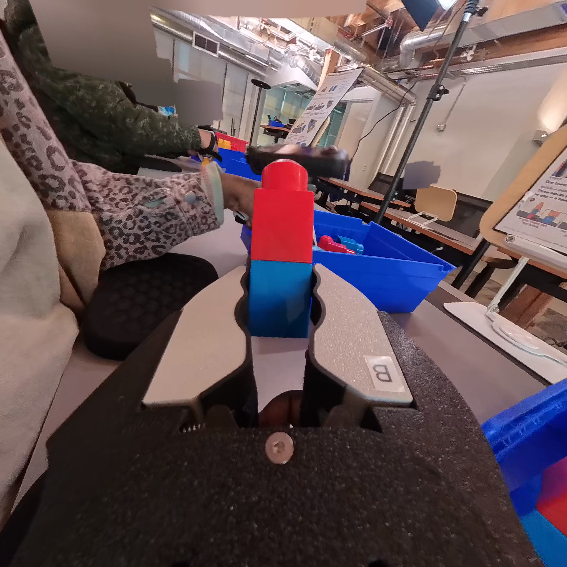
Estimate the extra distance from the camera to pixel (x=84, y=185) compared with pixel (x=293, y=542).
A) 24.7 cm B) 36.9 cm
A) 24.7 cm
Estimate the extra distance from the camera to pixel (x=25, y=380) compared with pixel (x=347, y=469).
A) 5.1 cm B) 43.0 cm C) 21.1 cm D) 10.4 cm
D) 10.4 cm
Estimate the extra distance from the camera to pixel (x=490, y=180) compared with pixel (x=144, y=468).
A) 1635.8 cm B) 390.2 cm C) 629.2 cm D) 1014.5 cm
B) 390.2 cm
What's the camera depth reading for pixel (x=531, y=102)?
A) 166.0 cm B) 1594.5 cm C) 352.8 cm D) 750.1 cm
C) 352.8 cm
Measure pixel (x=25, y=380) to pixel (x=144, y=468), straight line.
A) 17.3 cm B) 11.1 cm
A) 17.3 cm
